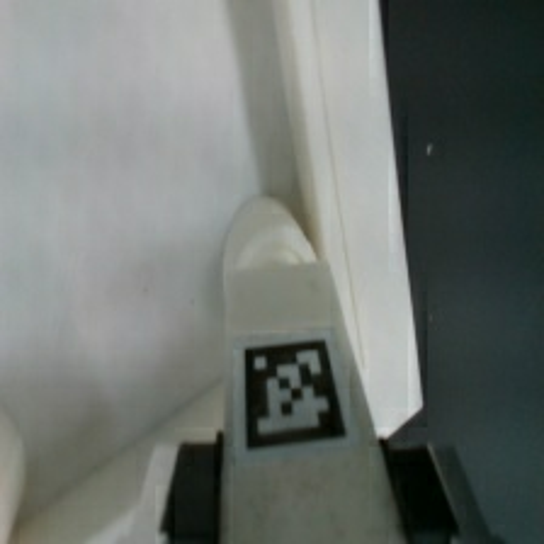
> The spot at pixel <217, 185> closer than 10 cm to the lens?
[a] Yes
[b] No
[b]
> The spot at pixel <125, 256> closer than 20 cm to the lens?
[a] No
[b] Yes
[b]
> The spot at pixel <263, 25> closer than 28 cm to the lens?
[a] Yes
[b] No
[a]
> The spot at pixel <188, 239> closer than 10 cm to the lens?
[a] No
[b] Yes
[a]
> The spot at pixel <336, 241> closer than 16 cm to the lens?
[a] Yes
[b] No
[a]
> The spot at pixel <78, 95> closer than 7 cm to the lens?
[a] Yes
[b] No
[b]
